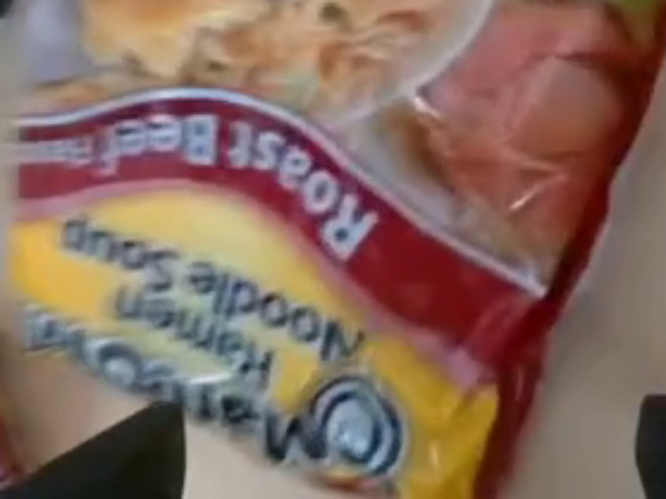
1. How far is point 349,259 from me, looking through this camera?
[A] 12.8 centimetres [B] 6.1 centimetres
A
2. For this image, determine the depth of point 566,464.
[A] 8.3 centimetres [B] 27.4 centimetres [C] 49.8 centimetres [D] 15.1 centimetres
D
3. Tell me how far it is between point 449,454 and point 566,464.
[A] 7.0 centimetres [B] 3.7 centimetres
B
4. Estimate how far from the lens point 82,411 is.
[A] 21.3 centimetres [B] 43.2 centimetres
A
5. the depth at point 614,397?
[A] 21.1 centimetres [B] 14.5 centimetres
B
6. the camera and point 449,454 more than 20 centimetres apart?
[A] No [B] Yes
A
